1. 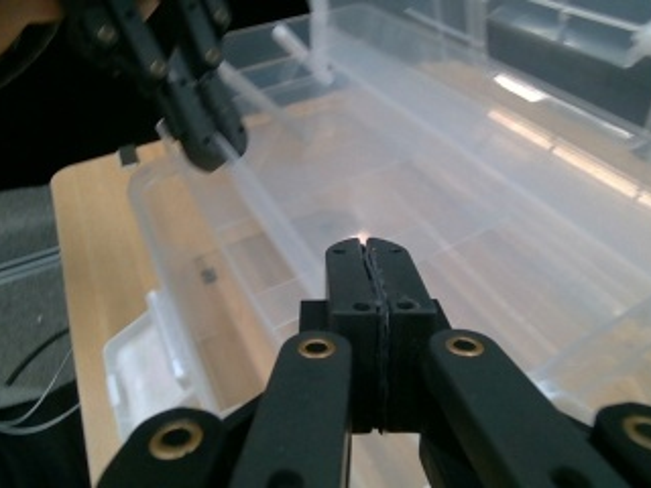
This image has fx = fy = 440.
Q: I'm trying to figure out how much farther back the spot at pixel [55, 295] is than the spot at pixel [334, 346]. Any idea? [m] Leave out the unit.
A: 1.163
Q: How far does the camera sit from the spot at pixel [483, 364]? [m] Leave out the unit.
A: 0.063
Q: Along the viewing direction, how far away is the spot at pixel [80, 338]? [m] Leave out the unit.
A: 0.348
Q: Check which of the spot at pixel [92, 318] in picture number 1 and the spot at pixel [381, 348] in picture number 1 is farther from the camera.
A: spot at pixel [92, 318] in picture number 1
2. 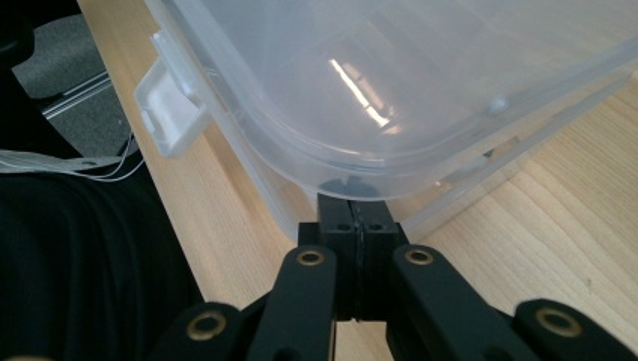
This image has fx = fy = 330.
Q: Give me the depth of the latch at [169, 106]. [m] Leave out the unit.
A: 0.221
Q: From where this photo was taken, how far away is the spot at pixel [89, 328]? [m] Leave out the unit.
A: 0.228
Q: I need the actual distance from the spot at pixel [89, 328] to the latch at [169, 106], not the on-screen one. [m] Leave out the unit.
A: 0.166
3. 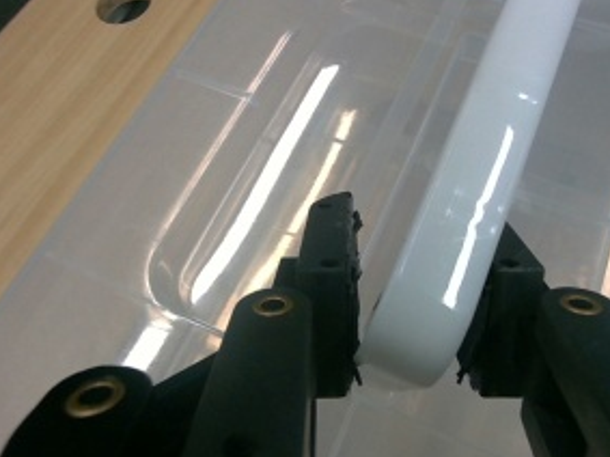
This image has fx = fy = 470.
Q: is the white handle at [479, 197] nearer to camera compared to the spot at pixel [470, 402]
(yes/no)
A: Yes
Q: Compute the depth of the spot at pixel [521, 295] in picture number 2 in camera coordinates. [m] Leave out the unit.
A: 0.206
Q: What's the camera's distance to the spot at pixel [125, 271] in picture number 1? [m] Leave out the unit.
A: 0.400
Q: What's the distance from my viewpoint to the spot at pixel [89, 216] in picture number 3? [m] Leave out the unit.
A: 0.351
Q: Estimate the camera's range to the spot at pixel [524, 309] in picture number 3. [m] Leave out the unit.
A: 0.078
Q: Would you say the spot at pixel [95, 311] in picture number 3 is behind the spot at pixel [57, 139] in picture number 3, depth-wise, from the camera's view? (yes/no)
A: No
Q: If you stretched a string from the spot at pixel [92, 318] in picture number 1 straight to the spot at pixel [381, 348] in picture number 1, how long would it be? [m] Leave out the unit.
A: 0.348
